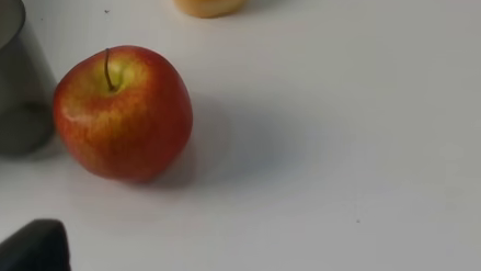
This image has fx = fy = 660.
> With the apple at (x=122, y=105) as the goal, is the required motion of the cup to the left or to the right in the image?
right
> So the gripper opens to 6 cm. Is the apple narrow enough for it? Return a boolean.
false
